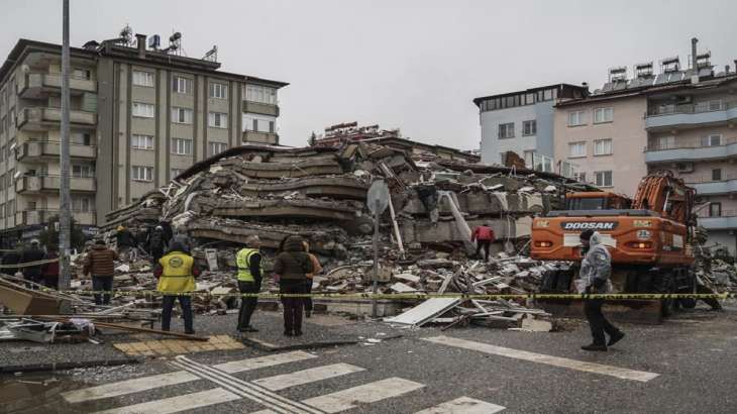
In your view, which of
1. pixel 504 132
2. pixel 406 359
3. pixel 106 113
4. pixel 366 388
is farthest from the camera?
pixel 504 132

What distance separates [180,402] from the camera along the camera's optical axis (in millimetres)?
6555

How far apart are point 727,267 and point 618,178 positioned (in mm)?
24725

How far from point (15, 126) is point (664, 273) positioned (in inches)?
2065

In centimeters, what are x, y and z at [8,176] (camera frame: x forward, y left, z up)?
(5541, 3085, 264)

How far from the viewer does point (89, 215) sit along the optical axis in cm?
4853

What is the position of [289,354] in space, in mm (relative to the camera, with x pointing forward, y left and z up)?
(9125, 1119, -2088)

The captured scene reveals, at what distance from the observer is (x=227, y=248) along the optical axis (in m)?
20.6

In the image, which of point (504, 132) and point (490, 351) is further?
point (504, 132)

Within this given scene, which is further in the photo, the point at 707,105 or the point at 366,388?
the point at 707,105

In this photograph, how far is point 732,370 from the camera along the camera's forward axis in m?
8.20

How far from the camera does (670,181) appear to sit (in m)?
15.8

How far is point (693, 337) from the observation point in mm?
11117

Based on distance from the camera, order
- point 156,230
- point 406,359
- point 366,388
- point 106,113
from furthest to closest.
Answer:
point 106,113 → point 156,230 → point 406,359 → point 366,388

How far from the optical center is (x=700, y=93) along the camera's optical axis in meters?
49.0

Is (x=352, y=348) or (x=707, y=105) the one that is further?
(x=707, y=105)

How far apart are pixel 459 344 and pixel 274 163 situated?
48.4ft

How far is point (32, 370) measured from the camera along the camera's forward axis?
778 cm

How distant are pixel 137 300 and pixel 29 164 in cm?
4154

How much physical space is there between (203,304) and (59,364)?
254 inches

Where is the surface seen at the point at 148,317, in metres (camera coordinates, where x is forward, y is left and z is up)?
(11.45, 3.89, -1.96)

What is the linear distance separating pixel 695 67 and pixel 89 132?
1918 inches

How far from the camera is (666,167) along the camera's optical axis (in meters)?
50.3
